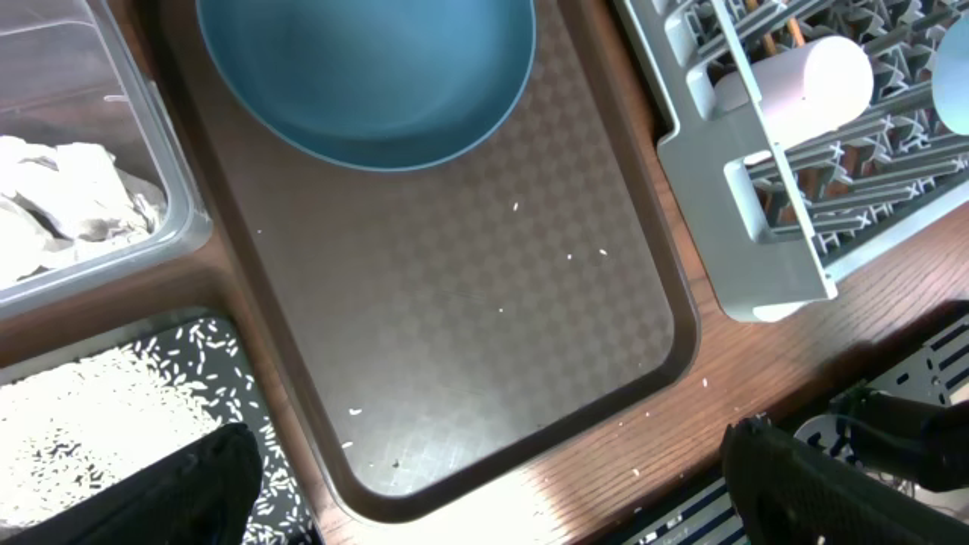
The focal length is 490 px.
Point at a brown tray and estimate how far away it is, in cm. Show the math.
Position in the image: (476, 303)
Endpoints: (248, 274), (623, 118)
Apparent size = √((623 - 248)² + (274 - 118)²) = 406 px
True size ≈ 29.6 cm
Distance from the camera = focal length × true size / apparent size = 490 × 29.6 / 406 = 35.7 cm
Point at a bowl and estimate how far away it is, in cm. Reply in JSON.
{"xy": [382, 82], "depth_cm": 34.2}
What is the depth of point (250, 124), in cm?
32.1
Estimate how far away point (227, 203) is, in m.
0.314
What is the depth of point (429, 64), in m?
0.350
